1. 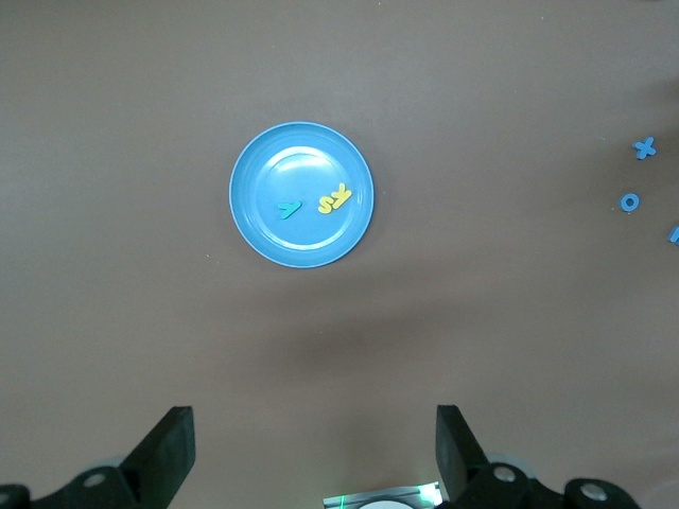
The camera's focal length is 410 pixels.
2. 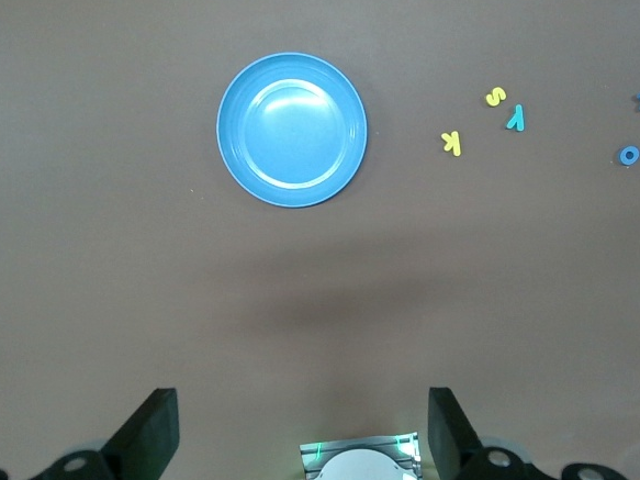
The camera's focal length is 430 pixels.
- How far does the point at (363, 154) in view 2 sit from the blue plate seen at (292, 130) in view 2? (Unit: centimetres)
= 10.2
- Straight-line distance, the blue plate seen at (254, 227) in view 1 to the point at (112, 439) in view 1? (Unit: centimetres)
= 42.4
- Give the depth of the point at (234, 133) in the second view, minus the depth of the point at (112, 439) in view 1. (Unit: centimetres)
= -8.7
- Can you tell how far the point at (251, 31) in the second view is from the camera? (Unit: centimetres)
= 54.9
